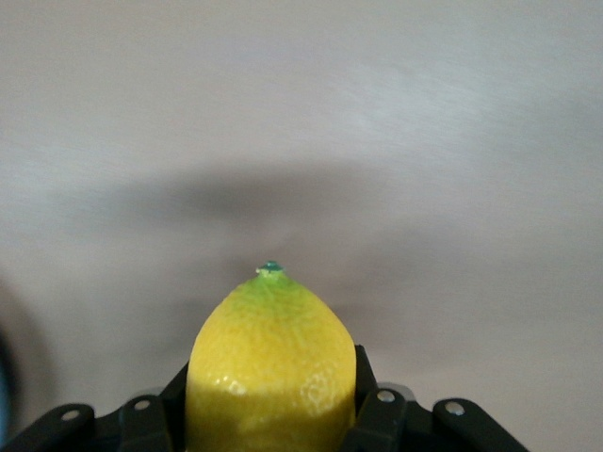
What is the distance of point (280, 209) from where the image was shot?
0.209 meters

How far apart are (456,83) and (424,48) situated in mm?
24

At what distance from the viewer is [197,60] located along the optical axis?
19.6cm

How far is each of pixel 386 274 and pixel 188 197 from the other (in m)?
0.123

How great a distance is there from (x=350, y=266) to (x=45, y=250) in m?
0.189

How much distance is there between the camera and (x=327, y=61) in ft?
0.628

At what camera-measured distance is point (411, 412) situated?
0.112m

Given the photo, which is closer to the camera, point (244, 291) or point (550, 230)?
point (244, 291)

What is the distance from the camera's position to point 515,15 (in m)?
0.180

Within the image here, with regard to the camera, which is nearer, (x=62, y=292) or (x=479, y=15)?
(x=479, y=15)

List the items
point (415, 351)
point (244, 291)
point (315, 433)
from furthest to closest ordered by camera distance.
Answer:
point (415, 351)
point (244, 291)
point (315, 433)

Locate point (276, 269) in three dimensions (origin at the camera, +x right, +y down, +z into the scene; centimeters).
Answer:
(-1.1, 1.7, 14.5)

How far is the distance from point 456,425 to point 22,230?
0.256 meters

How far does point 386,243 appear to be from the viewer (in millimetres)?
208

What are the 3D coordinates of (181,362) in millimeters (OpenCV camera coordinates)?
(-79, 87, 233)

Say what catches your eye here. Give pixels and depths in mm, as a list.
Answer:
- yellow fruit (271, 368): 110 mm

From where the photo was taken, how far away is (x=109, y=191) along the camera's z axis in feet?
0.705

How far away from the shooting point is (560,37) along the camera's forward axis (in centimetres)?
18.0
